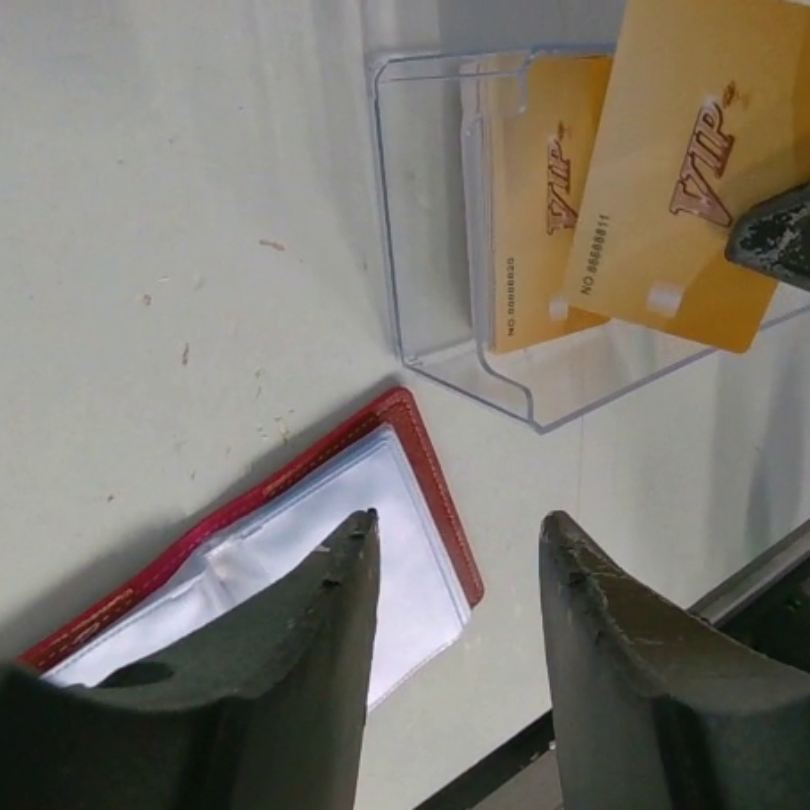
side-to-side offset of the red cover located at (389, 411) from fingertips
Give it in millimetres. Left: 23 millimetres
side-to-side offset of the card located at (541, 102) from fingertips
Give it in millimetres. Right: 24 millimetres
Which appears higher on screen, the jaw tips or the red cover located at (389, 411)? The red cover located at (389, 411)
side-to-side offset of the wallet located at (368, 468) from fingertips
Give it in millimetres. Left: 29 millimetres
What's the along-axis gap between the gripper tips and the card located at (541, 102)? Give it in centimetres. Around 13.5 centimetres
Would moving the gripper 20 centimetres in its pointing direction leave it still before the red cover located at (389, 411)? No
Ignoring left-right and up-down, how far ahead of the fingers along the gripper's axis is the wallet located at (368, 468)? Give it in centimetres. Around 6.3 centimetres
